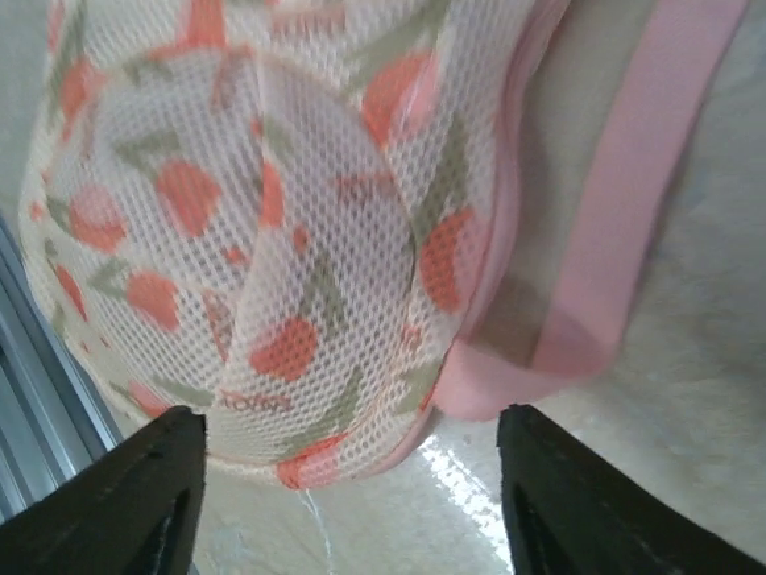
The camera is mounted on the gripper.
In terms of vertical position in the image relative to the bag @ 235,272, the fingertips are further down.
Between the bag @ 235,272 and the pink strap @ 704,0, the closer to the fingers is the bag.
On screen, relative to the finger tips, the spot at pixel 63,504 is lower.
